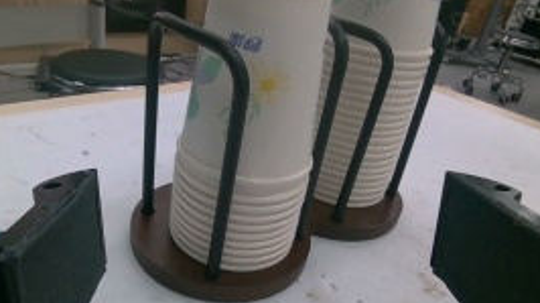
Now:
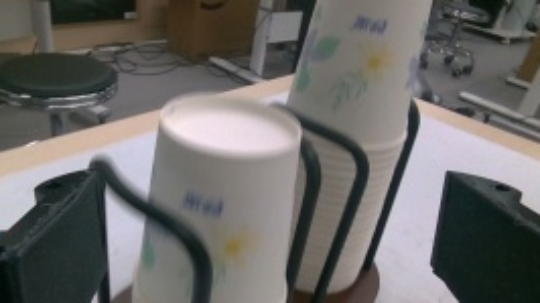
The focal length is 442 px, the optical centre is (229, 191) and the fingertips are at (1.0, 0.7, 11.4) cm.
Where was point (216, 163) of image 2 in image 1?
out of view
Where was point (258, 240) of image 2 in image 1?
[290, 82]
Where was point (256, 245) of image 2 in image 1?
[288, 86]
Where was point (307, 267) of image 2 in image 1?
[333, 177]
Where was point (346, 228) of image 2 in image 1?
[369, 129]
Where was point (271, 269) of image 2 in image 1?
[299, 122]
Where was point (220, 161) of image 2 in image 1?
out of view
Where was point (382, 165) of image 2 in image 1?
[407, 74]
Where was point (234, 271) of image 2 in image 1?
[267, 110]
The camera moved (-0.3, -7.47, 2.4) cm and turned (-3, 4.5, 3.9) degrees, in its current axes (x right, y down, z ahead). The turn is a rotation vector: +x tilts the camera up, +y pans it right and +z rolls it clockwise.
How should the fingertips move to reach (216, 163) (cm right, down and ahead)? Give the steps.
Same point in image 1: out of view, so can't triangulate
Depth by eye ≈ 14.5 cm
Right of the camera = (x - centre x) × depth / focal length = (216 - 229) × 14.5 / 442 = -0.4 cm
Down from the camera = (y - centre y) × depth / focal length = (163 - 191) × 14.5 / 442 = -0.9 cm
From the fingertips = (right, down, depth) - fingertips = (-0.4, -0.9, 14.5) - (1.0, 0.7, 11.4) = (-1.4, -1.6, 3.1) cm
Between the fingers? no
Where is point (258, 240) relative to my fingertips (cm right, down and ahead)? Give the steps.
Same point in image 1: (290, 82)
Lens distortion: small
With the camera's turn undone = (290, 82) rotated by (3, -4.5, -3.9) degrees = (247, 55)
Disparity in y = 55 - 240 = -185 px
Pixels from centre = 55 - 191 = -136 px
Depth = (focal length × move down - pixels from centre × move ahead) / disparity = (442 × (-7.47) - (-136) × 2.4) / (-185) = (-3301.74 - (-326.4)) / (-185) = -2975.34 / (-185) = 16.1 cm
Right of the camera = (x - centre x) × depth / focal length = (258 - 229) × 16.1 / 442 = 1.1 cm
Down from the camera = (y - centre y) × depth / focal length = (240 - 191) × 16.1 / 442 = 1.8 cm
From the fingertips = (right, down, depth) - fingertips = (1.1, 1.8, 16.1) - (1.0, 0.7, 11.4) = (0.1, 1.1, 4.7) cm
Between the fingers? no
